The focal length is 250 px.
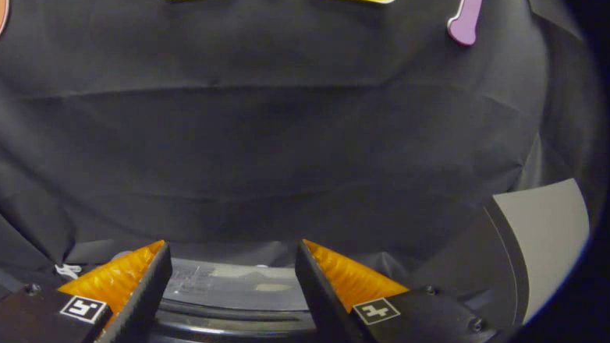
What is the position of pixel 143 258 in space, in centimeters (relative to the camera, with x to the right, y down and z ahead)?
(-8.6, 5.9, 11.1)

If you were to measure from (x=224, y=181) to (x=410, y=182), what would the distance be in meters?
0.414

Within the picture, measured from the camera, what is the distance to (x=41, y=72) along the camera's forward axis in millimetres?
196

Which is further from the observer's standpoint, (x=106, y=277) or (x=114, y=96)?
(x=114, y=96)

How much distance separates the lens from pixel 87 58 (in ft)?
0.715

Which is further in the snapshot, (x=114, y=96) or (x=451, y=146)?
(x=451, y=146)

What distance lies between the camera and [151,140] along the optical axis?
1.136ft

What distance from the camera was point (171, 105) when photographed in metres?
0.313

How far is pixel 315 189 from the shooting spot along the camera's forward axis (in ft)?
1.633

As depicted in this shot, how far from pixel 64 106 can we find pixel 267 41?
357mm

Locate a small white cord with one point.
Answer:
(69,270)

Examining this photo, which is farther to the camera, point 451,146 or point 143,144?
point 451,146

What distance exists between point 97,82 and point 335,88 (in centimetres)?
36.2

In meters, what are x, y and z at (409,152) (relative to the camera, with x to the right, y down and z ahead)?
(0.224, -0.040, 0.496)

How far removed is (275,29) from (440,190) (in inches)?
22.94

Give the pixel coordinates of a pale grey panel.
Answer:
(544,232)

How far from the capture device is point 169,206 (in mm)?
451

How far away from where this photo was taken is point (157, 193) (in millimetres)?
425

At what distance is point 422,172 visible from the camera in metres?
0.547
